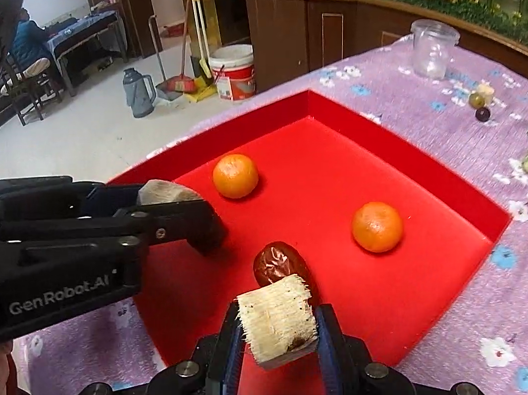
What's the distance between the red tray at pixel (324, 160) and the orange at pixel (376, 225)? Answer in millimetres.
approx 102 mm
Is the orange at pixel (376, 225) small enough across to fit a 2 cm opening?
no
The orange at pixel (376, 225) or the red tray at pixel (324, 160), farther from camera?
The more distant is the red tray.
